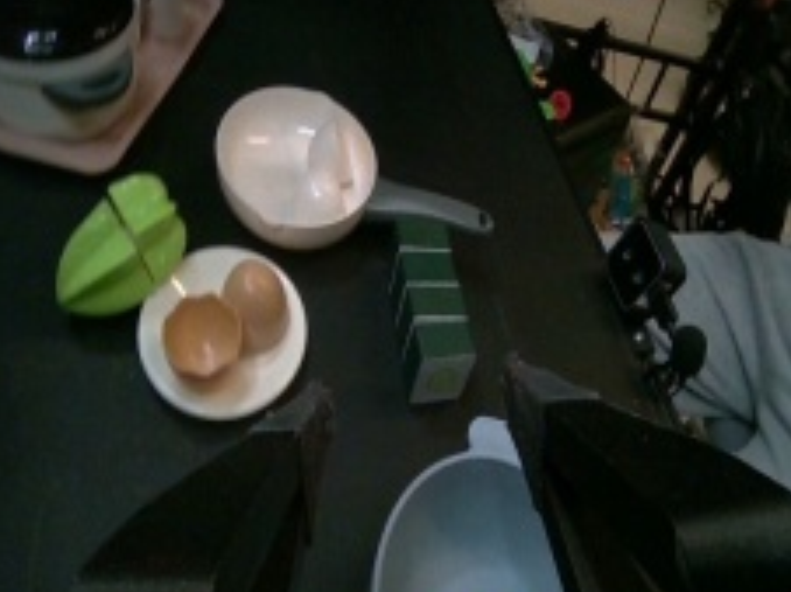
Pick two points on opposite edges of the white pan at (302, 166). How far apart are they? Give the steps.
Real size ≈ 8.9 cm
Opposite edges: (301, 246), (374, 147)
Size in pixels = √((374 − 301)² + (246 − 147)²) = 123 px
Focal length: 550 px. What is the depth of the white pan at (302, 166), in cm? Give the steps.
Distance from the camera = focal length × real size ÷ size in pixels = 550 × 8.9 ÷ 123 = 39.8 cm
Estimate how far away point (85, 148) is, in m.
0.368
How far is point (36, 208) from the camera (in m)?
0.347
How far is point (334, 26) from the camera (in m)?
0.530
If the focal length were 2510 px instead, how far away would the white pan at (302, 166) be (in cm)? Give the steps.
Distance from the camera = focal length × real size ÷ size in pixels = 2510 × 8.9 ÷ 123 = 181.6 cm
